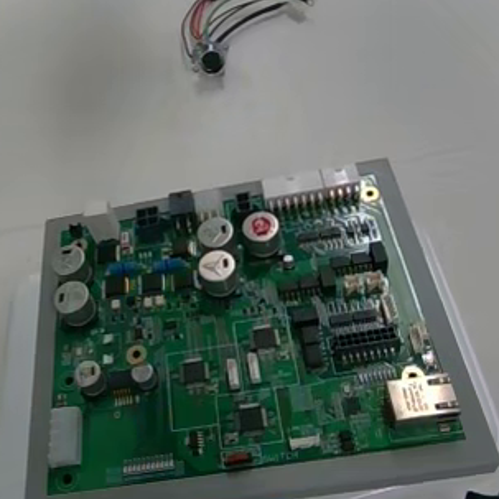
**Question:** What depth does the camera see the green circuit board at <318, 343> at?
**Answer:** Around 28.2 cm

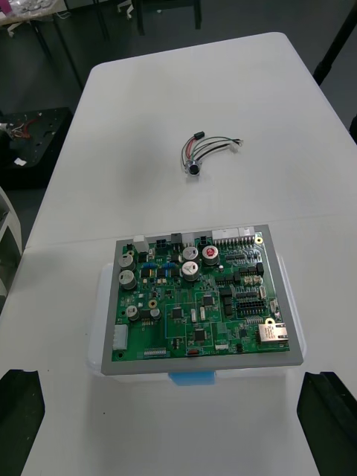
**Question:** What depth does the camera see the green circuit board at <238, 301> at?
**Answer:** Around 30.2 cm

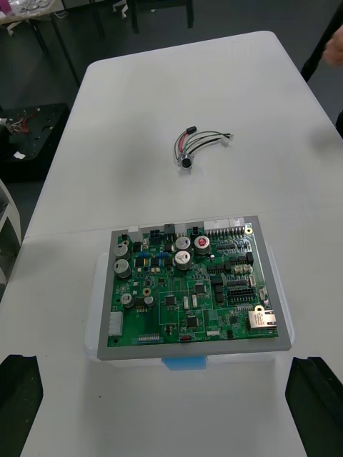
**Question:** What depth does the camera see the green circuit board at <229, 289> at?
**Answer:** Around 30.1 cm

